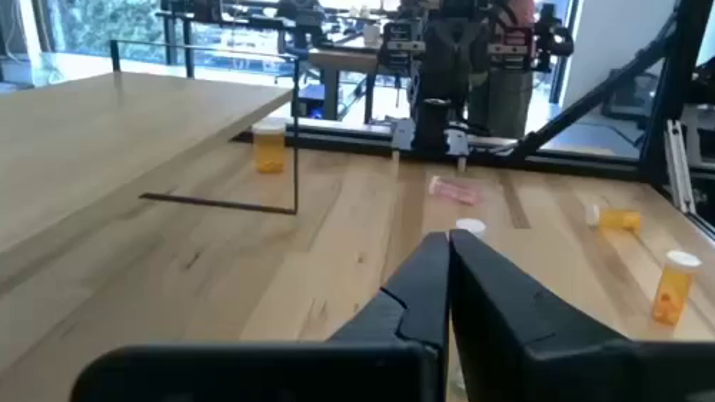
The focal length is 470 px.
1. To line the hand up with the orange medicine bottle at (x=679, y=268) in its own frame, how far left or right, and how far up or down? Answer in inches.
It's 8.6 in right and 6.0 in down in the gripper's frame.
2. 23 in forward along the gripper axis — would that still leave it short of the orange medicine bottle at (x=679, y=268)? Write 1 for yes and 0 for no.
0
